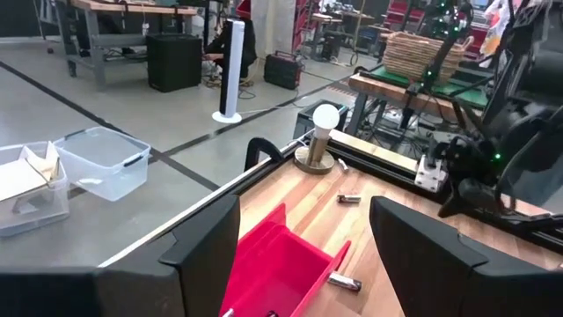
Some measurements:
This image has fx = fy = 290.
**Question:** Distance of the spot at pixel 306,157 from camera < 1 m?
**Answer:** Yes.

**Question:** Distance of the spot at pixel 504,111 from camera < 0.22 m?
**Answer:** No.

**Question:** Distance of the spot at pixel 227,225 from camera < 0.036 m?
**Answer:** No.

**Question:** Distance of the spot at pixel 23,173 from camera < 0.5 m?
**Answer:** No.

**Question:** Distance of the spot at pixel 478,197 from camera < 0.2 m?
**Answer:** No.

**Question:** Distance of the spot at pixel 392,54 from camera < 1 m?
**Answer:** No.

